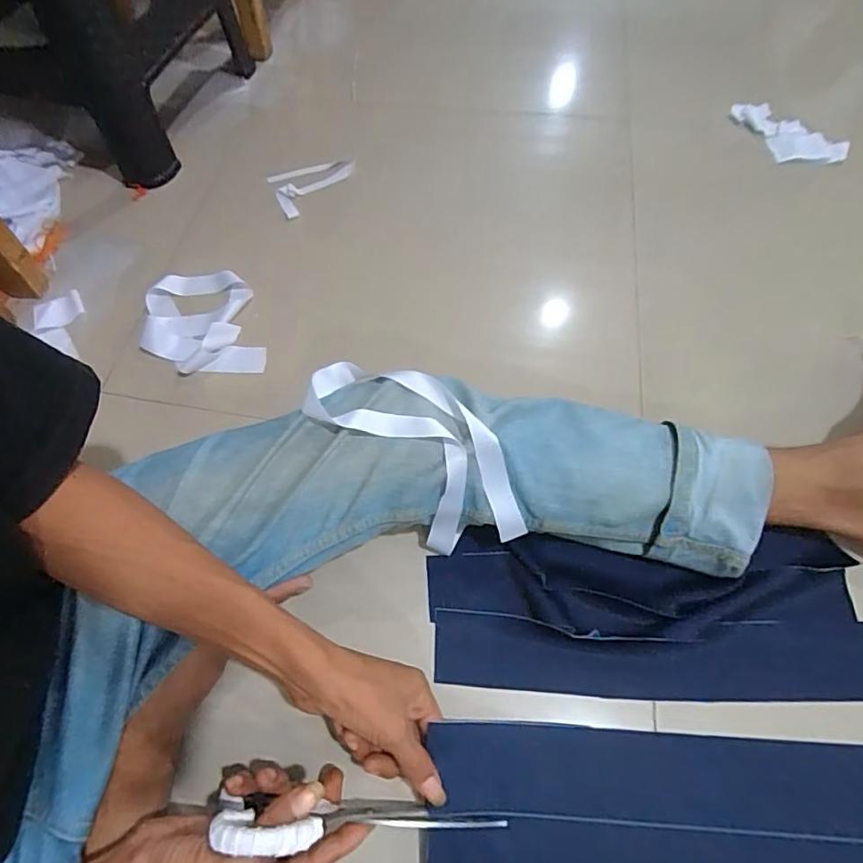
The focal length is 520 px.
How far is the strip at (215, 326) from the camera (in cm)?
63.6
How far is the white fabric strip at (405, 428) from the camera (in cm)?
46.1
